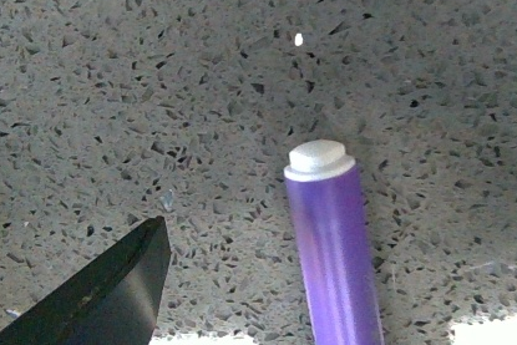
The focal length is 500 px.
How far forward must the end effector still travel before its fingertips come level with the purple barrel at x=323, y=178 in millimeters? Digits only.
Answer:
7
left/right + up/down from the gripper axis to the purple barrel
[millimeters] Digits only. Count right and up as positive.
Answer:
(-7, +10)
